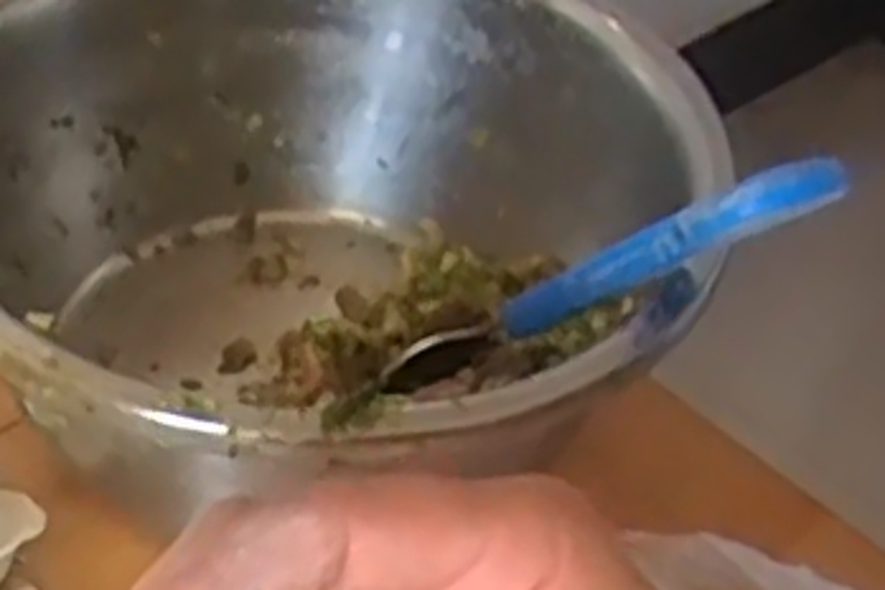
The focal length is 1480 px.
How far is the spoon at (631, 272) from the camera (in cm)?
35.8
